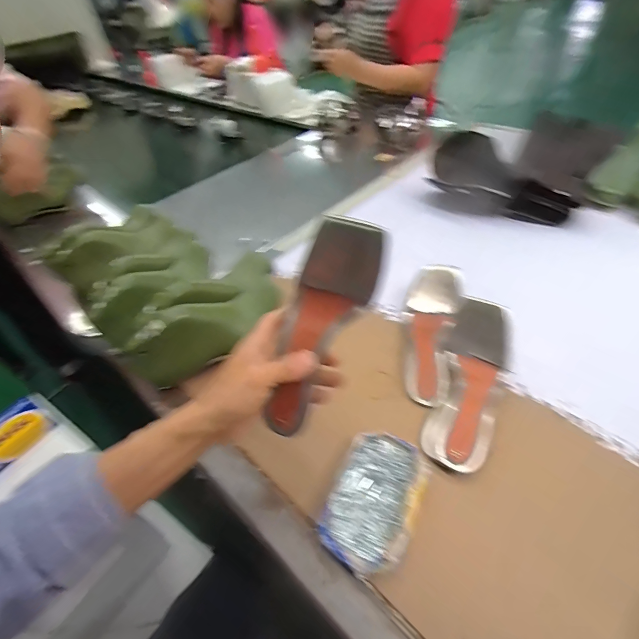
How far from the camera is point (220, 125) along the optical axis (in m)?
1.282

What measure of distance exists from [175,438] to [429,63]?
1521 millimetres

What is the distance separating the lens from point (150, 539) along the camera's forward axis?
75.7 centimetres

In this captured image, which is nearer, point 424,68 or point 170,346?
point 170,346

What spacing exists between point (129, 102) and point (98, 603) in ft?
6.326

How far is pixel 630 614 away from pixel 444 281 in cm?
39.0

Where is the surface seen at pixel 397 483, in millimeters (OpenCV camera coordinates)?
(81, 171, 371)

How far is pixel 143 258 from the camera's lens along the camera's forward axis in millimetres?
569

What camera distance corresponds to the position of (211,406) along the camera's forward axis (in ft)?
0.978

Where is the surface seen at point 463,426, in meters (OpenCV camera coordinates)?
(0.159, 0.118, 0.393)

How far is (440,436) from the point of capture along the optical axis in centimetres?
39.8

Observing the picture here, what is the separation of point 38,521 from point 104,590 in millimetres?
636

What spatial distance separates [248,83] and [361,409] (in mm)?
1357

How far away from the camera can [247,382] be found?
0.297m

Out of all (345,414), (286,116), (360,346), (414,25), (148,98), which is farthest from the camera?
(148,98)

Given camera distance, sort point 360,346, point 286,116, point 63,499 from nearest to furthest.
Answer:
point 63,499, point 360,346, point 286,116

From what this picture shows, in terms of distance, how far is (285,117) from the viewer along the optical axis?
4.570 feet

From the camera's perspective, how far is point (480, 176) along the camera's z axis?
70.2 cm

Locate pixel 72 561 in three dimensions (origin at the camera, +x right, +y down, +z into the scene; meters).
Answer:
(-0.185, 0.181, 0.267)

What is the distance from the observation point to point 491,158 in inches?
26.77

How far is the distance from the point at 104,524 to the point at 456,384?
381 millimetres

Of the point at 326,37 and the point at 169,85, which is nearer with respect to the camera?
the point at 326,37

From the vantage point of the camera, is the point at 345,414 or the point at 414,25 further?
the point at 414,25
